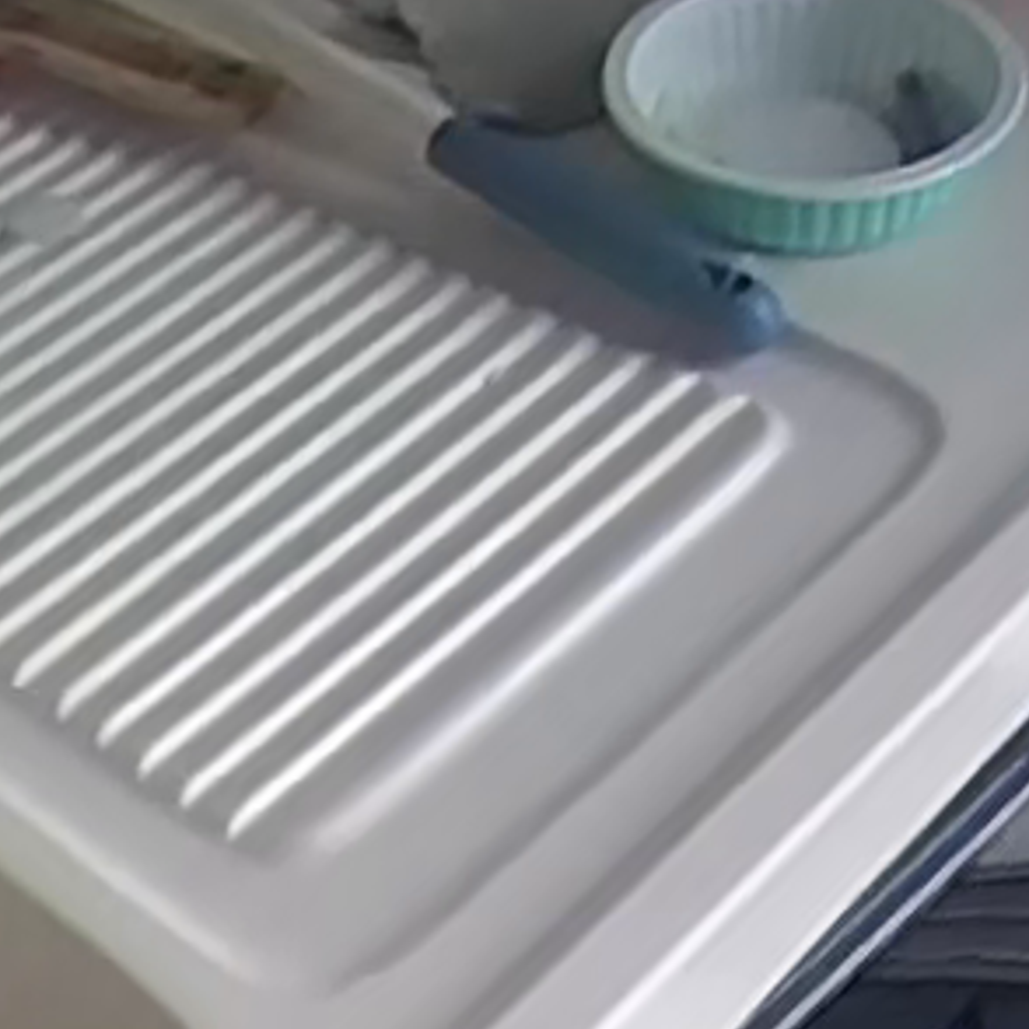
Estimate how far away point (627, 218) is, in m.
0.750
